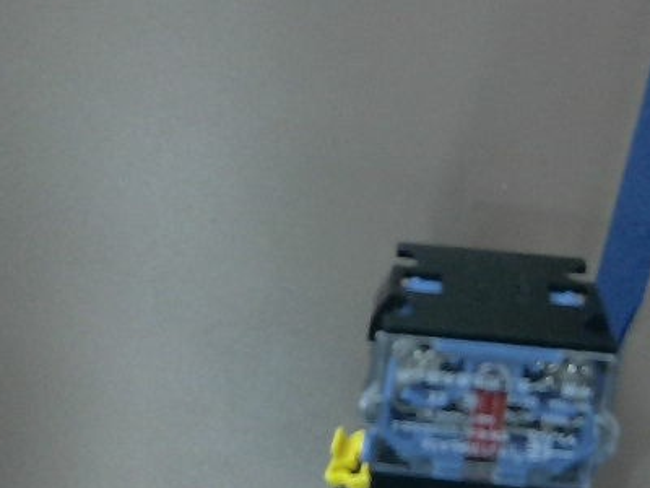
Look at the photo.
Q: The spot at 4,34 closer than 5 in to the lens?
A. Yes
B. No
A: B. No
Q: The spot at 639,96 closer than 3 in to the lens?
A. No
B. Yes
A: A. No
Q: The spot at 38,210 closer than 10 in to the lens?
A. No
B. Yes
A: B. Yes
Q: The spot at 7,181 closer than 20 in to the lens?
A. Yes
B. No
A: A. Yes
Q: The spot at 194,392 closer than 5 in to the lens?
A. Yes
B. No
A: B. No
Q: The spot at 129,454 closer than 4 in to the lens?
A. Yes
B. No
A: B. No
